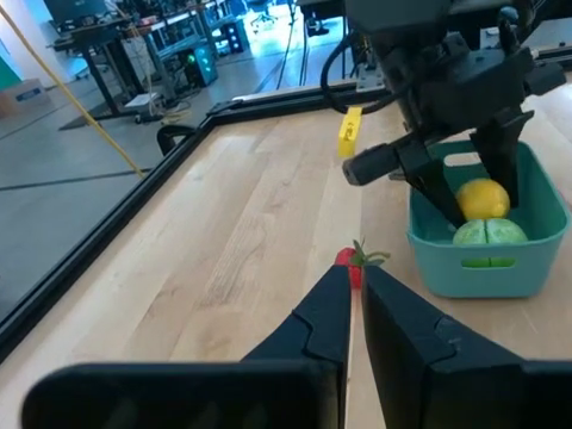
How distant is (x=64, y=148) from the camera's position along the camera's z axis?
3.82 m

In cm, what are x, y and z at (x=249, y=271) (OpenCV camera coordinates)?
(-3.3, 5.2, 36.1)

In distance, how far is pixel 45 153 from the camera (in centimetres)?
381.1

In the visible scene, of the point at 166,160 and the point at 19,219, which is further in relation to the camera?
the point at 19,219

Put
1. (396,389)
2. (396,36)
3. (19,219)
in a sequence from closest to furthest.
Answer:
1. (396,389)
2. (396,36)
3. (19,219)

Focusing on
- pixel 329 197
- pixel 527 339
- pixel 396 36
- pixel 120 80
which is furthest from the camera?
pixel 120 80

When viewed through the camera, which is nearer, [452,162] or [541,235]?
[541,235]

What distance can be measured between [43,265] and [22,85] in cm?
441.6

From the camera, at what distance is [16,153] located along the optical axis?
13.319 feet

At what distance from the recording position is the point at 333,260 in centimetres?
34.1

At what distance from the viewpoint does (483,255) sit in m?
0.23

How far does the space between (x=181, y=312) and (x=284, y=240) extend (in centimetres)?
11.6

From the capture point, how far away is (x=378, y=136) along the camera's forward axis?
53.4 centimetres

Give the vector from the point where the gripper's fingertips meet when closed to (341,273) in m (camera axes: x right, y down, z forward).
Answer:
(-0.006, -0.005, -0.008)

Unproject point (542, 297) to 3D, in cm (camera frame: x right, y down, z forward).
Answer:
(17.8, 5.7, 24.9)

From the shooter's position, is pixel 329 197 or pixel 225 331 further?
pixel 329 197

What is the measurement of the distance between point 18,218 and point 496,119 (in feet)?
9.98

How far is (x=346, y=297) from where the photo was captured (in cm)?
8.4

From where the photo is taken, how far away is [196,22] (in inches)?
180.30

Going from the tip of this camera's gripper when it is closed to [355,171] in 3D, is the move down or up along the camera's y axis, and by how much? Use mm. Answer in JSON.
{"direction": "up", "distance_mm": 52}

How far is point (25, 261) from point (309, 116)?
2096 millimetres

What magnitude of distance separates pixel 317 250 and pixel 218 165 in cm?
28.3

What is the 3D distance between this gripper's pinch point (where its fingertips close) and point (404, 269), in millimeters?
214

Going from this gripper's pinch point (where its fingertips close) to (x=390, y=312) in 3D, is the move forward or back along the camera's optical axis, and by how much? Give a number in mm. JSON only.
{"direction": "back", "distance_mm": 33}

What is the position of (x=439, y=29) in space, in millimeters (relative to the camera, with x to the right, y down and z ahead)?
(105, -128, 256)

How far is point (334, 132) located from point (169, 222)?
0.27 meters

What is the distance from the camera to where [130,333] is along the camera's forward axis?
13.06 inches
